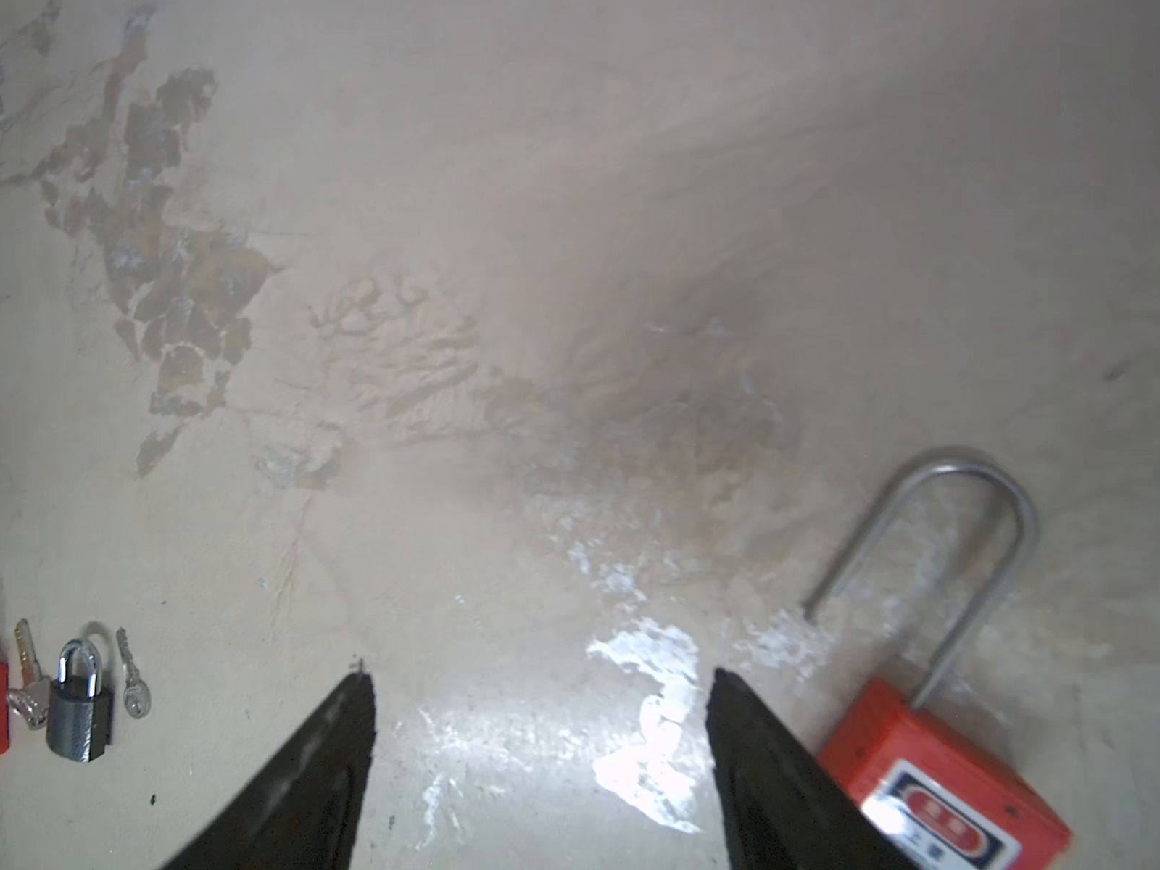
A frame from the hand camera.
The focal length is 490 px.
<question>If the shackle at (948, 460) were moved to exactly where the thin key at (136, 690) is, would it look smaller in the photo?</question>
<answer>yes</answer>
<question>Which side of the image has the shackle in it, right or left?</question>
<answer>right</answer>
<question>If crop_x is updated from the thin key at (136, 690)'s center x to the shackle's center x, does the crop move toward the left or right?</question>
<answer>right</answer>
<question>Does the shackle fall short of being as close to the camera as the thin key at (136, 690)?</question>
<answer>no</answer>
<question>If the thin key at (136, 690) gets towed away from the middle of the image, which side goes first, left or right?</question>
<answer>left</answer>
<question>Sweeping upward from the bottom border of the picture, would the thin key at (136, 690) be reached after the shackle?</question>
<answer>no</answer>
